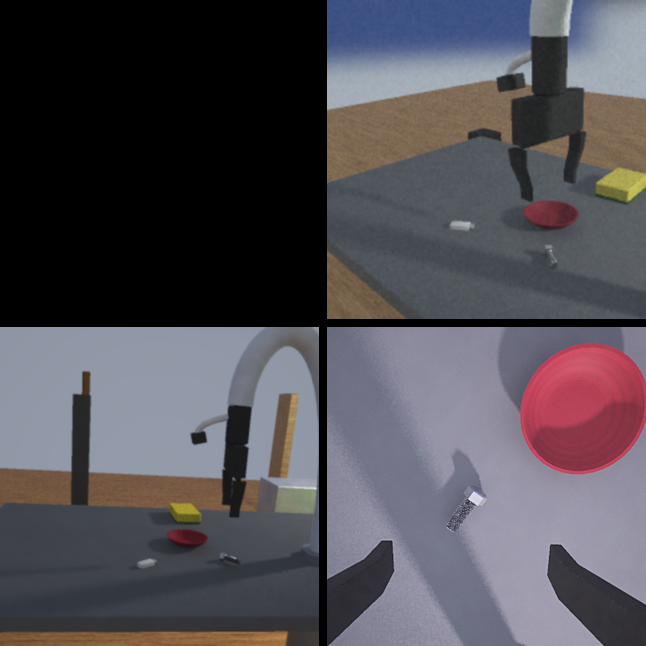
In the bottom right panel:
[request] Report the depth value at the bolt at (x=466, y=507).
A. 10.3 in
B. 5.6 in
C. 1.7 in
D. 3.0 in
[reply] A.
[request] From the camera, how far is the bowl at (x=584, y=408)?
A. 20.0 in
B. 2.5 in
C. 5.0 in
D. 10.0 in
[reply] D.
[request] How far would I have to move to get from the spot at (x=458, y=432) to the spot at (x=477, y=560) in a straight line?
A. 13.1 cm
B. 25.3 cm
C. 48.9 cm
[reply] A.
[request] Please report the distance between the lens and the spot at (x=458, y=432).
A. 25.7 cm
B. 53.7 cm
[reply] A.
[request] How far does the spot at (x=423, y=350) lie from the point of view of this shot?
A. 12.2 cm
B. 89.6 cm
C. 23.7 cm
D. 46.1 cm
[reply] C.
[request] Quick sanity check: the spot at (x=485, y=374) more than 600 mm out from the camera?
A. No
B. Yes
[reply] A.
